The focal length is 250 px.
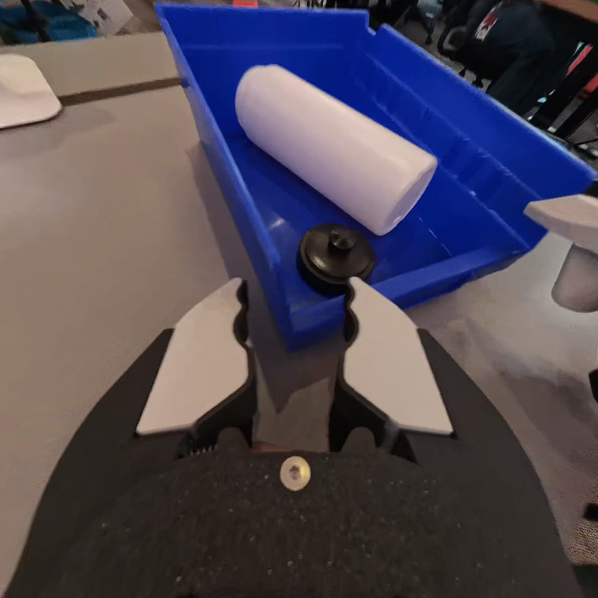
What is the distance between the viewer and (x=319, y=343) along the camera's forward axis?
0.188 metres

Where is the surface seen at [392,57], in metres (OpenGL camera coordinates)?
(0.093, 0.239, -0.248)

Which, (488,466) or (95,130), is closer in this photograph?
(488,466)

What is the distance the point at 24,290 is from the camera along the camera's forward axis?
181mm

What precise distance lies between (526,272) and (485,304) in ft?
0.236

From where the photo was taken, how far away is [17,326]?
0.167 meters

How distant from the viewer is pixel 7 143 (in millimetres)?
251

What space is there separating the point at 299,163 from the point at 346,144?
0.049 m

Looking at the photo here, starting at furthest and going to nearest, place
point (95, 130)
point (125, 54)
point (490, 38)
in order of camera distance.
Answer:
point (490, 38), point (125, 54), point (95, 130)

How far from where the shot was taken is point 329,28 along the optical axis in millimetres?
256

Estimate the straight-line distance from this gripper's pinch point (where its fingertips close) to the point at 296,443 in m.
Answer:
0.099

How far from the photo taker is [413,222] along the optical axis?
0.261 m

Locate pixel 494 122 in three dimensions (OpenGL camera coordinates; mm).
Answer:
(149, 134, -191)

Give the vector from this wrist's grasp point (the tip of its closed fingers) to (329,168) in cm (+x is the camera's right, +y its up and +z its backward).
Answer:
(2.8, 10.3, -7.3)

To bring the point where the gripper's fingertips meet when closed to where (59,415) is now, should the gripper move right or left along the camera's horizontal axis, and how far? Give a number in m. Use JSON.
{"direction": "left", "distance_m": 0.139}

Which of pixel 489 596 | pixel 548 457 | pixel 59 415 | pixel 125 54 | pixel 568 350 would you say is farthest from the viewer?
pixel 125 54

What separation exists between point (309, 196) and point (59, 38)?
190.5 cm

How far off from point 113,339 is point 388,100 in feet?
1.098

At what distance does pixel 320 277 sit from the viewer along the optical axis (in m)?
0.194

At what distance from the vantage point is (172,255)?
21.0cm

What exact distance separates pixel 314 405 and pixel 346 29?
0.368 metres

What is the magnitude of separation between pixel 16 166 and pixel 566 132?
280.5 centimetres

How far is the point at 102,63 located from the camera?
1.147ft

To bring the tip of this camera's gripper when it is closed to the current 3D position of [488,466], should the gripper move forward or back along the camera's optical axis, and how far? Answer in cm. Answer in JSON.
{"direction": "back", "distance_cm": 9.0}

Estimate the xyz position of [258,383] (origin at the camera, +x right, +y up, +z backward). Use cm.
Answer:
(-2.7, -5.7, -16.8)

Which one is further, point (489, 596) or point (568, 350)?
point (568, 350)

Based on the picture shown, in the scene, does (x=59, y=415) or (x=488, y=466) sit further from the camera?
(x=59, y=415)
